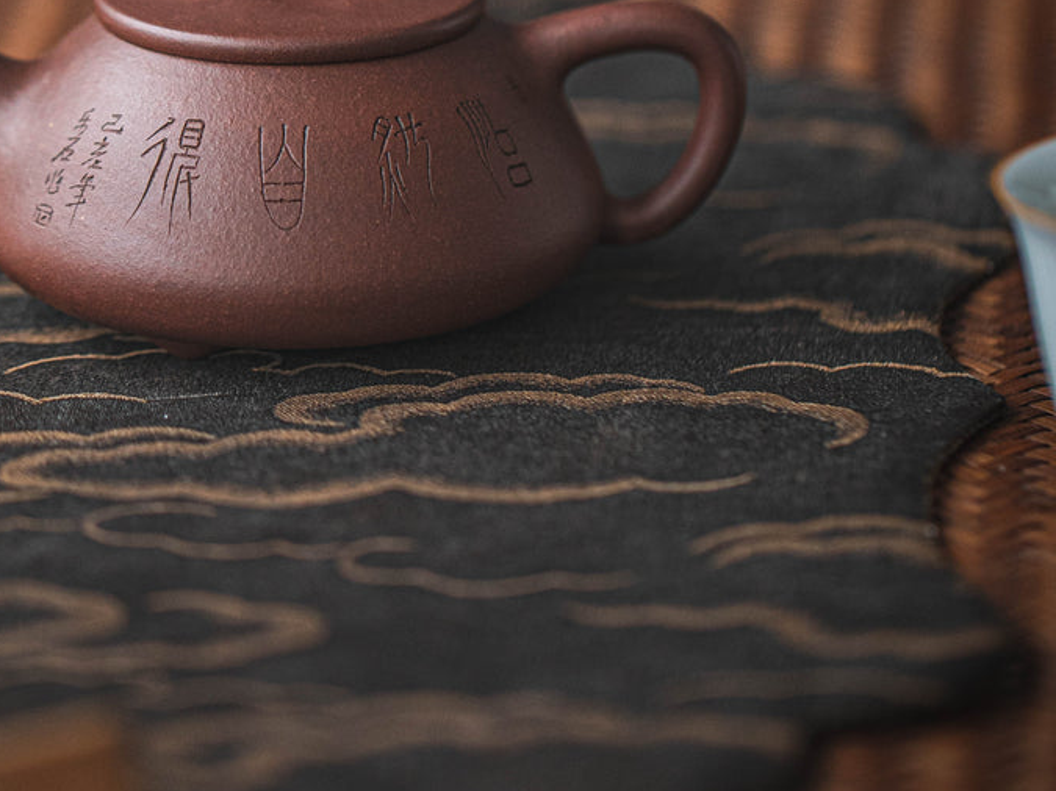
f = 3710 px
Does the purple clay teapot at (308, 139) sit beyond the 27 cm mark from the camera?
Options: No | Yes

Yes

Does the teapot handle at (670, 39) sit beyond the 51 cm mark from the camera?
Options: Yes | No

Yes

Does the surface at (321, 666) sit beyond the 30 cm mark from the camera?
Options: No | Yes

Yes

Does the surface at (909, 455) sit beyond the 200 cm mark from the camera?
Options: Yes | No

No

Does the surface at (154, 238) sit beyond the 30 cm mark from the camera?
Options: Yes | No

Yes

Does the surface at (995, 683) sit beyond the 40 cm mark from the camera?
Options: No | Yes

Yes

